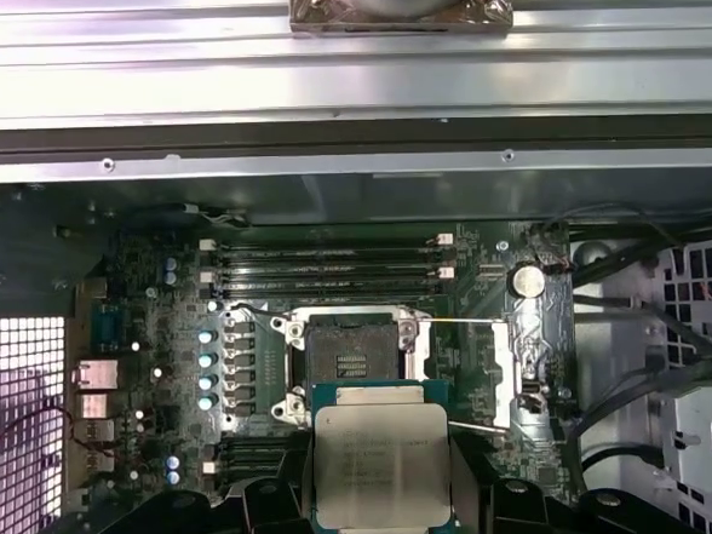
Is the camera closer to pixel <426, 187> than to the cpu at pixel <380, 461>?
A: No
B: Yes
A
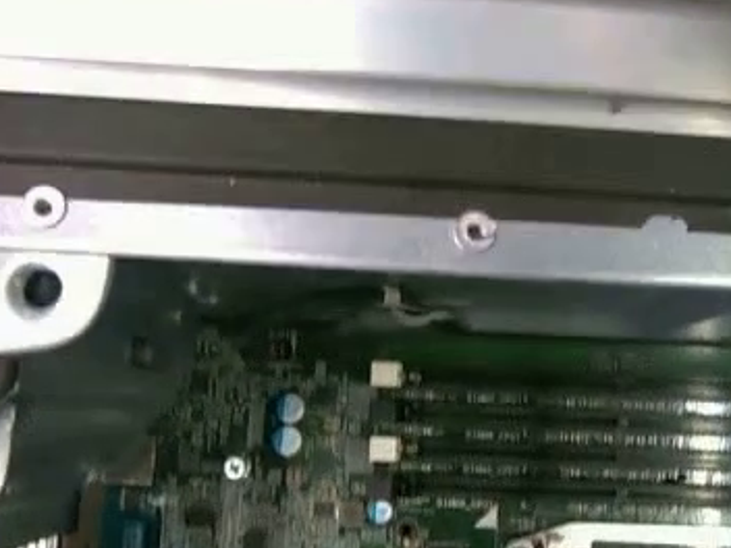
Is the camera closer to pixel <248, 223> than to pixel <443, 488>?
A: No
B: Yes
B
